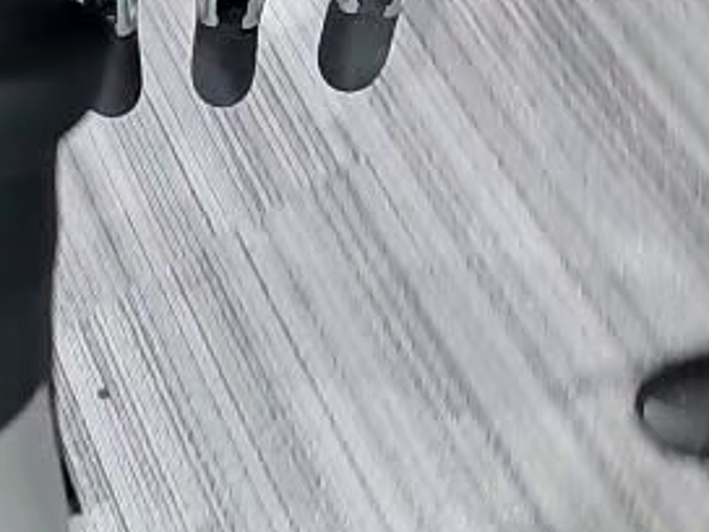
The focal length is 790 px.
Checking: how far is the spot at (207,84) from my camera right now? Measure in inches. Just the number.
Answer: 6.6
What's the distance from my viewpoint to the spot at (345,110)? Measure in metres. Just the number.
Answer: 0.600
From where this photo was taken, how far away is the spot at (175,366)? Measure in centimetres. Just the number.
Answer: 60.5
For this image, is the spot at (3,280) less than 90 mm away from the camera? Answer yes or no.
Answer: Yes.
